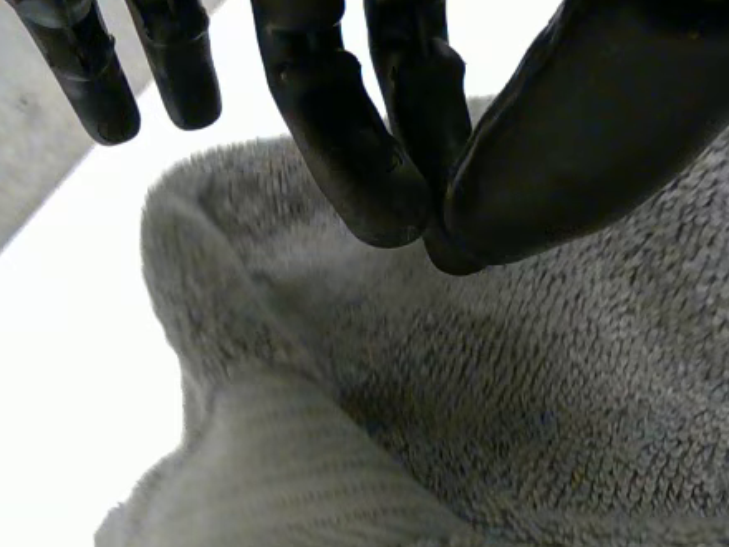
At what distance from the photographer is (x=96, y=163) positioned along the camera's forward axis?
2.246 feet

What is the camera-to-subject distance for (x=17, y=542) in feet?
1.06

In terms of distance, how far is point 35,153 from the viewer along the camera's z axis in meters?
0.68

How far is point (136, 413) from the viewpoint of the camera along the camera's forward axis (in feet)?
1.12

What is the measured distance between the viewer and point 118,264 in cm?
48.1

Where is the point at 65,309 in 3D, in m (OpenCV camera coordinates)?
(-0.215, 0.026, 0.474)

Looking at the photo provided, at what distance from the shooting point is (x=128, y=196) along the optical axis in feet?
1.86

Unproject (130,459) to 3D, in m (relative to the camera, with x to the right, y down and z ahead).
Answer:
(-0.116, 0.093, 0.320)

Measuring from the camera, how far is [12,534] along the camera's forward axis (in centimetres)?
32.8

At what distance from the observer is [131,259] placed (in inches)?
18.67

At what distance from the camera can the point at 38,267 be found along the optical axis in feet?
1.84

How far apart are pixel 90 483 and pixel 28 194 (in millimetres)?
441

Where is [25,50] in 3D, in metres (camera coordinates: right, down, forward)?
(-0.343, -0.225, 0.680)
